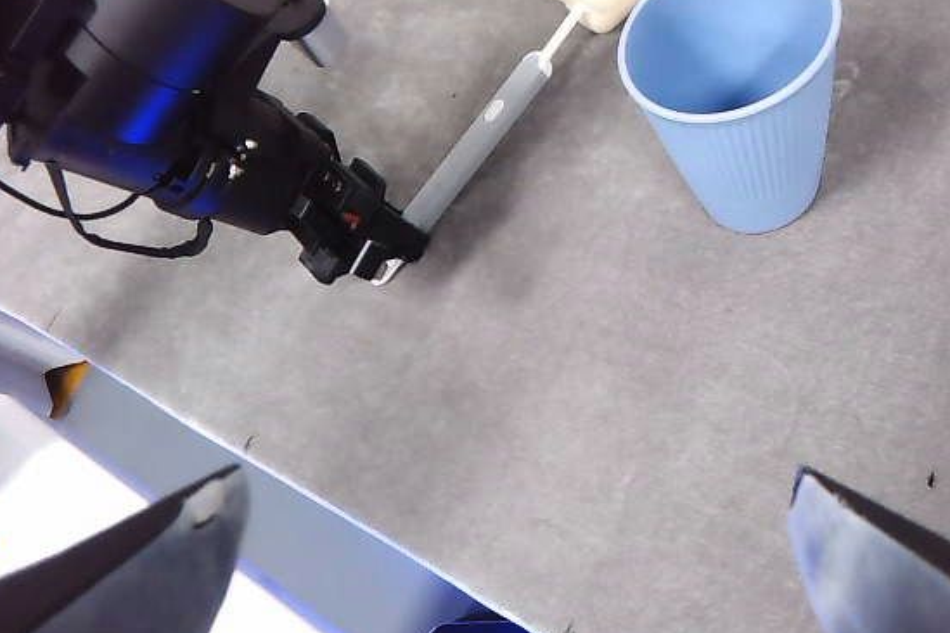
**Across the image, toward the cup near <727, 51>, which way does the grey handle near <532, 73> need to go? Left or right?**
Right

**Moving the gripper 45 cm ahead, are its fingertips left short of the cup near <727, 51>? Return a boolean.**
False

